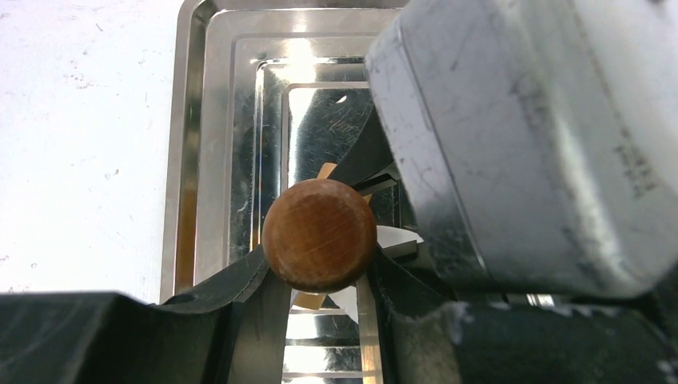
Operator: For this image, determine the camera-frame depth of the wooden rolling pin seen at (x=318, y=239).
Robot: Roughly 8.8 centimeters.
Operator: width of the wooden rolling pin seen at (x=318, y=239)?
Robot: The wooden rolling pin seen at (x=318, y=239): about 3.0 centimeters.
